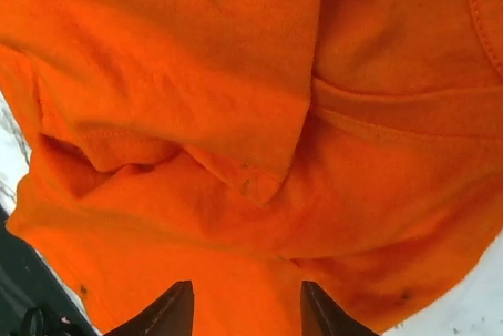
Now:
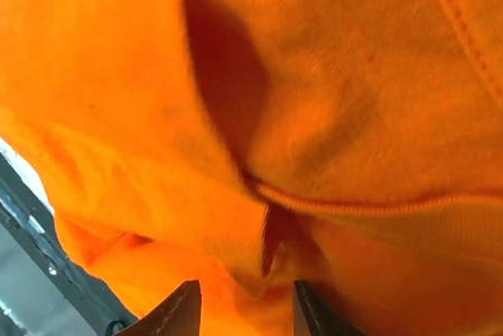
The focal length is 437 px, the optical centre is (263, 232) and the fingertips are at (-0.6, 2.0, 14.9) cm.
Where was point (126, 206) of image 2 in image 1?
[171, 112]
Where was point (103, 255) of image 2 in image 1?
[95, 189]
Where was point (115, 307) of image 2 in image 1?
[40, 289]
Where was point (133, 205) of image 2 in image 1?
[178, 112]
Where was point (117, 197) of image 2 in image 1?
[163, 104]
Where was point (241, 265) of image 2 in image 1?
[269, 162]
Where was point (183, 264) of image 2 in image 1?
[188, 187]
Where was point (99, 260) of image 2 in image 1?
[92, 191]
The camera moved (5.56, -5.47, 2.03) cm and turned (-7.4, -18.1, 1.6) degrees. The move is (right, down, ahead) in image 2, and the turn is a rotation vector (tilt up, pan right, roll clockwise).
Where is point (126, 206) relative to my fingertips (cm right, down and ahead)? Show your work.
Same point in image 1: (171, 112)
Lens distortion: small
With the camera's turn undone = (171, 112) rotated by (7.4, 18.1, -1.6) degrees = (306, 52)
Parallax in x = 306 - 126 = 180 px
Pixels from centre = 306 - 263 = 43 px
Depth = (focal length * move right - pixels from centre * move ahead) / parallax = (437 * 5.56 - 43 * 2.03) / 180 = (2429.72 - 87.29) / 180 = 2342.43 / 180 = 13.0 cm
Right of the camera = (x - centre x) * depth / focal length = (126 - 263) * 13.0 / 437 = -4.1 cm
Down from the camera = (y - centre y) * depth / focal length = (206 - 232) * 13.0 / 437 = -0.8 cm
From the fingertips = (right, down, depth) - fingertips = (-4.1, -0.8, 13.0) - (-0.6, 2.0, 14.9) = (-3.5, -2.8, -1.9) cm
Would the fingertips close on that exact spot? no
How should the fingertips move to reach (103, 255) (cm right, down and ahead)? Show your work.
Same point in image 1: (95, 189)
Lens distortion: small
With the camera's turn undone = (95, 189) rotated by (7.4, 18.1, -1.6) degrees = (237, 138)
Parallax in x = 237 - 103 = 134 px
Pixels from centre = 237 - 263 = -26 px
Depth = (focal length * move right - pixels from centre * move ahead) / parallax = (437 * 5.56 - (-26) * 2.03) / 134 = (2429.72 - (-52.78)) / 134 = 2482.5 / 134 = 18.5 cm
Right of the camera = (x - centre x) * depth / focal length = (103 - 263) * 18.5 / 437 = -6.8 cm
Down from the camera = (y - centre y) * depth / focal length = (255 - 232) * 18.5 / 437 = 1.0 cm
From the fingertips = (right, down, depth) - fingertips = (-6.8, 1.0, 18.5) - (-0.6, 2.0, 14.9) = (-6.2, -1.0, 3.6) cm
Would the fingertips close on that exact spot? no
